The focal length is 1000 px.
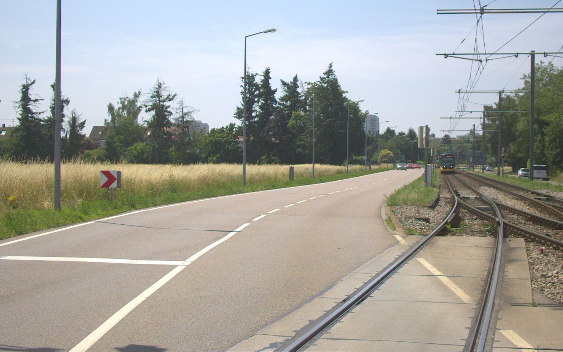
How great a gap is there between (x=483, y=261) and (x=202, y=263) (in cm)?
446

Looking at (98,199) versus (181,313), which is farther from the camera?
(98,199)

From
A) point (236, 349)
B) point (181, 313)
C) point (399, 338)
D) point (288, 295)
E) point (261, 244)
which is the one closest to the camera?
point (236, 349)

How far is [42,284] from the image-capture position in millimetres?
12196

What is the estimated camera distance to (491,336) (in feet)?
30.6

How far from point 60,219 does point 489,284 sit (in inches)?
482

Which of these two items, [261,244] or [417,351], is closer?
[417,351]

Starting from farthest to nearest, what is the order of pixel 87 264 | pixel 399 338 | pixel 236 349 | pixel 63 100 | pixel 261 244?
pixel 63 100 → pixel 261 244 → pixel 87 264 → pixel 399 338 → pixel 236 349

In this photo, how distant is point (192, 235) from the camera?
20.0m

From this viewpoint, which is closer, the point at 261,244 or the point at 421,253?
the point at 421,253

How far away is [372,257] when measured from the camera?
16.3 meters

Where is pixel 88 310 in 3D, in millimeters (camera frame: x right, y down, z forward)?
(-1952, 1400, 10230)

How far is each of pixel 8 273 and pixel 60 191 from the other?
582 inches

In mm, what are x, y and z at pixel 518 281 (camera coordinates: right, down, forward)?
(3152, 1431, 13255)

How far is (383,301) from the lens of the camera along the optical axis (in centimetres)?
1129

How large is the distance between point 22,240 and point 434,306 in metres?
9.49

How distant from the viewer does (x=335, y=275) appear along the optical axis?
44.7ft

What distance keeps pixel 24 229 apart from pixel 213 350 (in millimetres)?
11628

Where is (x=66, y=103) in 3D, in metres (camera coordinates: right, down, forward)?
(-5.20, -1.66, 24.52)

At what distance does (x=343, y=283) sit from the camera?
12872mm

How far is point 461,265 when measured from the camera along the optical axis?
600 inches

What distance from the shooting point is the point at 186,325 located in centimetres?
941

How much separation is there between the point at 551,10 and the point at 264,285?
28.3m
